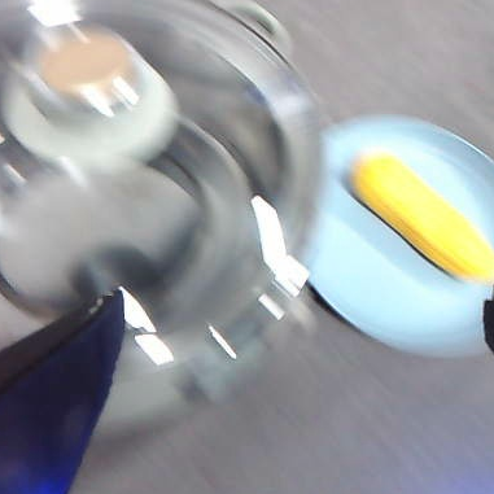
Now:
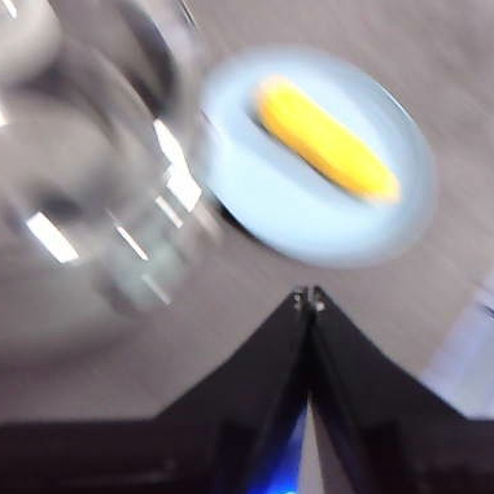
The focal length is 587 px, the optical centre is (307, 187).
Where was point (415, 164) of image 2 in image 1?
out of view
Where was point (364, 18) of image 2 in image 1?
[470, 81]
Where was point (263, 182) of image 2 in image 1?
[358, 257]
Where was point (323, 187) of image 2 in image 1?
[420, 266]
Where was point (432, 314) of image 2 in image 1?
out of view
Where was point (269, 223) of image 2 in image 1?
[362, 303]
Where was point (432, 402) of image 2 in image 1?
on the gripper
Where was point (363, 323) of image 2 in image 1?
[459, 424]
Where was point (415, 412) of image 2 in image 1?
on the gripper
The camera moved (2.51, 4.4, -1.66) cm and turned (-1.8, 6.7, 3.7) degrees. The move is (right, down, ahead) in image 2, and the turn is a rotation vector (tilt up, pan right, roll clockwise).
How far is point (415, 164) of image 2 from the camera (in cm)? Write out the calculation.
Same point in image 1: out of view, so can't triangulate
Depth by eye ≈ 52.4 cm
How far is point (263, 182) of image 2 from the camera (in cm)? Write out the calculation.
Same point in image 1: (358, 257)
Lens distortion: small
With the camera's turn undone = (358, 257) rotated by (1.8, -6.7, -3.7) degrees = (293, 237)
Disparity in y = 237 − 182 = 55 px
Pixels from centre = 237 − 187 = 50 px
Depth = (focal length × move down − pixels from centre × move ahead) ÷ disparity = (587 × 4.4 − 50 × (-1.66)) ÷ 55 = (2582.8 − (-83)) ÷ 55 = 2665.8 ÷ 55 = 48.5 cm
